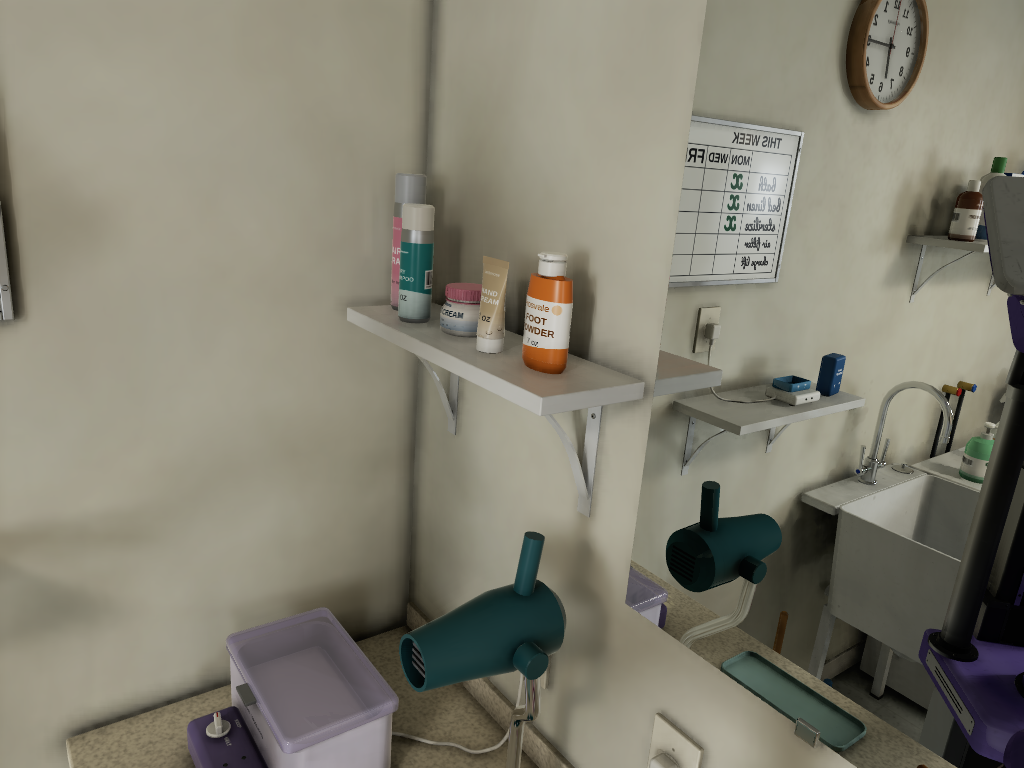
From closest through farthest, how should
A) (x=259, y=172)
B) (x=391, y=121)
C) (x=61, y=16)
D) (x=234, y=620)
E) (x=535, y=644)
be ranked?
(x=535, y=644) < (x=61, y=16) < (x=259, y=172) < (x=391, y=121) < (x=234, y=620)

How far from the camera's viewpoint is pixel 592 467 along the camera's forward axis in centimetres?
98.3

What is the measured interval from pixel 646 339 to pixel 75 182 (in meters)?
0.753

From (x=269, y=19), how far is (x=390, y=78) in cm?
19.7

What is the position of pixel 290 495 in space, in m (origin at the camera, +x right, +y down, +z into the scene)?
(-0.375, 0.189, 1.262)

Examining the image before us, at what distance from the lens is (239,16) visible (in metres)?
1.017

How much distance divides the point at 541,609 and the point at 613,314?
36.2 centimetres

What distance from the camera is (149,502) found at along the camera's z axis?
1.126 meters

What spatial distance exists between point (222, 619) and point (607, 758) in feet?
2.190

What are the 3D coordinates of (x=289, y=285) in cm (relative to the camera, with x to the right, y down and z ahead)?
(-34.7, -15.3, 116.1)

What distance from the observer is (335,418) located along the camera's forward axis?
4.174 ft

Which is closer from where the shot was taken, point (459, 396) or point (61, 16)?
point (61, 16)

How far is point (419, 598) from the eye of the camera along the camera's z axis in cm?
144.0

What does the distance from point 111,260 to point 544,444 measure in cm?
64.3

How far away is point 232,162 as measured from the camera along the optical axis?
3.488 ft

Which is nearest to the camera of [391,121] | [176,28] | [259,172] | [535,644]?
[535,644]

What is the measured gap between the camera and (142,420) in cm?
108.7

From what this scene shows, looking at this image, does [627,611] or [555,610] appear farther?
[627,611]

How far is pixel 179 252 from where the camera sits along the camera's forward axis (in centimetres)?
105.5

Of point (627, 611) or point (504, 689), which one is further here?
point (504, 689)

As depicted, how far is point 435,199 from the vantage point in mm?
1233

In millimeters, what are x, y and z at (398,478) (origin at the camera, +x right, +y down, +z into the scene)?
(-211, 175, 1384)

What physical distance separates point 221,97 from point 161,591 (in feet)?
2.470
